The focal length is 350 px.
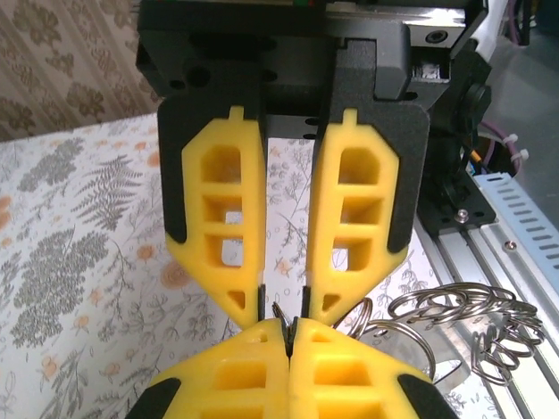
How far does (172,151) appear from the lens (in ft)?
0.298

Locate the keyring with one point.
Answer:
(484,306)

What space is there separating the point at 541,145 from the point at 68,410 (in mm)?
569

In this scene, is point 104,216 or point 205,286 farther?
point 104,216

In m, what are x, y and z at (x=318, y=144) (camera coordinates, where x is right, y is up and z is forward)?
(0.011, 0.019, 0.101)

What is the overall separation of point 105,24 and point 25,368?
1.650 ft

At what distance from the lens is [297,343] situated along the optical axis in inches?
3.00

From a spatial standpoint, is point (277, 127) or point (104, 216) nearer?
point (277, 127)

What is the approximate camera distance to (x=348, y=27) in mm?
86

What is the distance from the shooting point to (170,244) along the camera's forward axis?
0.095 metres

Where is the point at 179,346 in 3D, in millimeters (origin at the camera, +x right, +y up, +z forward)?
(-91, -126, 318)

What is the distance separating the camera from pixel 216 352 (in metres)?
0.074

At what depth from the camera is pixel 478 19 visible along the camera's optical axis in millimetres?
92

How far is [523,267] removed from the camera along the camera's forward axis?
315 millimetres

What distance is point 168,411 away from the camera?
2.19 inches

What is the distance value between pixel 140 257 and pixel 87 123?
16.73 inches

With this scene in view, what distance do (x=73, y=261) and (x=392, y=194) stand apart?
16.61 inches

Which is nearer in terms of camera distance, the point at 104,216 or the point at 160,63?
the point at 160,63
